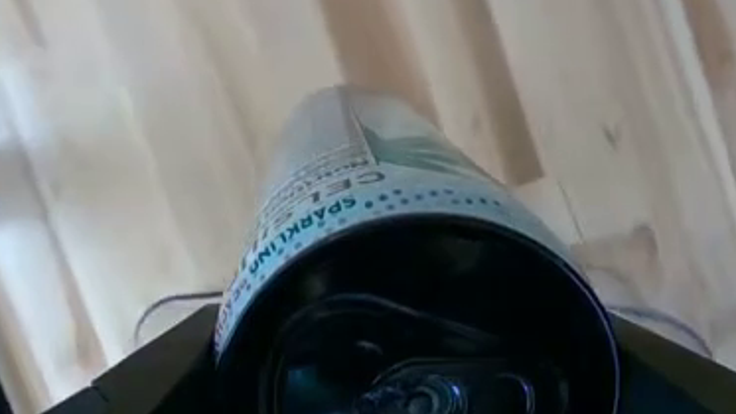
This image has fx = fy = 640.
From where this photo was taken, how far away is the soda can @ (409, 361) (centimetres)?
~8.1 cm
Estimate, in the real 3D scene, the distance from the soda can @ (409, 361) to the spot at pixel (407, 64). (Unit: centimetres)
~29.0 cm
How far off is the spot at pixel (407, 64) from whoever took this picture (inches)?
~13.9 in
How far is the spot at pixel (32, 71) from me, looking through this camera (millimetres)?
~407 mm
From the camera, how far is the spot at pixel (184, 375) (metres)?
~0.077 m
